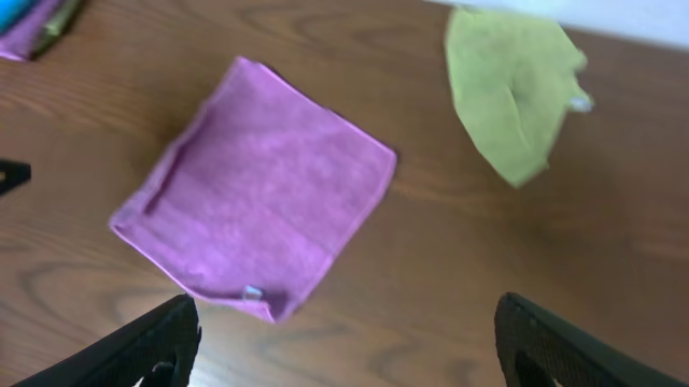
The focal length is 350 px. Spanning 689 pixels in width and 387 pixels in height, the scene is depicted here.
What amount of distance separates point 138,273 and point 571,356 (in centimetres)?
48.0

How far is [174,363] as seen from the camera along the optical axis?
0.274 feet

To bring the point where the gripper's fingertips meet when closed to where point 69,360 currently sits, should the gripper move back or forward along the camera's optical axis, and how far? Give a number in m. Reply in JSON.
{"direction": "back", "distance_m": 0.034}

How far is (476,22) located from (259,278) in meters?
0.501

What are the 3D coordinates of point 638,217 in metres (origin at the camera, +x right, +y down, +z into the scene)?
(0.402, 0.035, 0.467)

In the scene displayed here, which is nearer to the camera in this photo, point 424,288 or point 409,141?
point 424,288

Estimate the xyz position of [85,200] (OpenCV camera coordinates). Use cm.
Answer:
(-34.2, 1.1, 46.2)

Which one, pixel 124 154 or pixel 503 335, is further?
pixel 124 154

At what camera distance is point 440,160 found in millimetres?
488

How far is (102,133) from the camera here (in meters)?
0.493

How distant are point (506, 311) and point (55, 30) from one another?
2.299ft

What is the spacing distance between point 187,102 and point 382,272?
1.210 feet

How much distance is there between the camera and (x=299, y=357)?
40.7 centimetres

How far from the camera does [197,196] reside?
1.528ft

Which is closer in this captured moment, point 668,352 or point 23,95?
point 668,352

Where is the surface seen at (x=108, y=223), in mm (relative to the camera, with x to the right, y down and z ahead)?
(-305, 41, 453)

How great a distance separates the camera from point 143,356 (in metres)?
0.071

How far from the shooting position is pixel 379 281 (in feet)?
1.429

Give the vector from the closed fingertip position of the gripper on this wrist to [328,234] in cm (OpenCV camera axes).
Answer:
(-1.6, 2.1, 35.8)

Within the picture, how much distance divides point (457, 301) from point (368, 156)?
0.220 meters

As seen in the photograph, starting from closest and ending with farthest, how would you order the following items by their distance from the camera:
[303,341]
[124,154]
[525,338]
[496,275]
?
[525,338] → [303,341] → [496,275] → [124,154]

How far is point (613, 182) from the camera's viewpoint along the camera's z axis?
0.482 metres

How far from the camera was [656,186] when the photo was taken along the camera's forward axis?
1.578 ft

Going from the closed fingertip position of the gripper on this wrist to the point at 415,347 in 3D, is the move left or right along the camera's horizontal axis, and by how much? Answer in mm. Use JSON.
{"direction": "right", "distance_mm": 87}

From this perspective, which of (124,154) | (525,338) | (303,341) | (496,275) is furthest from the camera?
(124,154)

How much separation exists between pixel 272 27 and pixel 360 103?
0.641 ft

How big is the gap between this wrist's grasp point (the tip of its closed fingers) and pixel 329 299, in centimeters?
34.7
